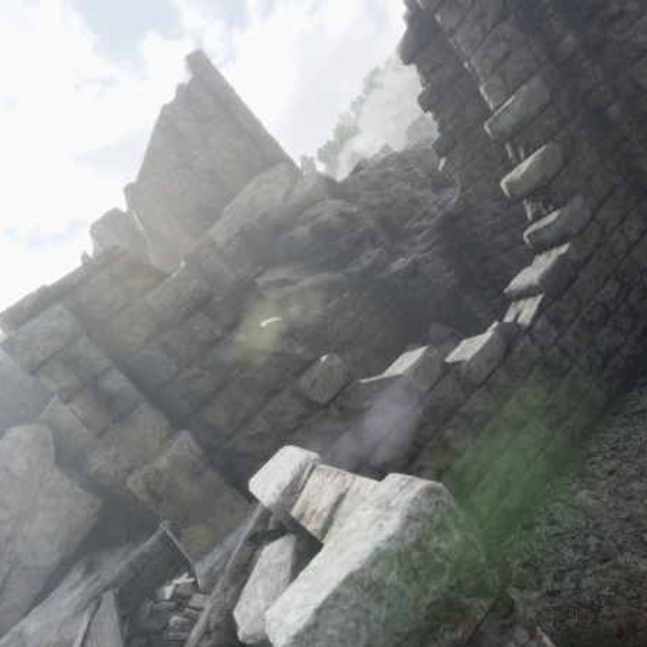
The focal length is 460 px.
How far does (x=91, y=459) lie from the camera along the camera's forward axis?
715 inches

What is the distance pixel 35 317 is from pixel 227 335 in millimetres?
2035

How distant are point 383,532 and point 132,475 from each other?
419 cm

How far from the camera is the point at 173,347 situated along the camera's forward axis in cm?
529

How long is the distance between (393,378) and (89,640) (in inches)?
374

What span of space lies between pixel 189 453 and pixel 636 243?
319 inches

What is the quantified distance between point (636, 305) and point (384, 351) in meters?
9.80

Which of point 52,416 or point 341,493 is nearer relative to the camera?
point 341,493

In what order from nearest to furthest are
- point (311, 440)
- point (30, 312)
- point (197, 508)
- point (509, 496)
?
point (197, 508) → point (30, 312) → point (311, 440) → point (509, 496)

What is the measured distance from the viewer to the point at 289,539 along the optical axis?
169 centimetres

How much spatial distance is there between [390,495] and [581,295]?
7726mm

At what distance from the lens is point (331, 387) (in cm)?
582

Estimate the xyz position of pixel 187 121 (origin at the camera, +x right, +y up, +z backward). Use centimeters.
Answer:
(-881, 1286, -3101)

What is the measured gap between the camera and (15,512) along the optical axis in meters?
17.5

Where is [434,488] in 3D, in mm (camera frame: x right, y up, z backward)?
(238, -355, -958)

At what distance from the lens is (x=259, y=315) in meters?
15.4

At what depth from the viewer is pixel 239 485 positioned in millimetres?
5225

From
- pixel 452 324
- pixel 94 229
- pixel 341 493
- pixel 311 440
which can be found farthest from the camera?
pixel 94 229

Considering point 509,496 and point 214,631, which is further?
point 509,496

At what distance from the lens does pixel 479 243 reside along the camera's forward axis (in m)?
12.5

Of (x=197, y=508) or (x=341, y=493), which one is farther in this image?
(x=197, y=508)

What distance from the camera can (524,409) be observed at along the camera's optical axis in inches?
269

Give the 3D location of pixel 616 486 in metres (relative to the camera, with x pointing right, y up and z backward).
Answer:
(3.80, -2.14, -5.86)
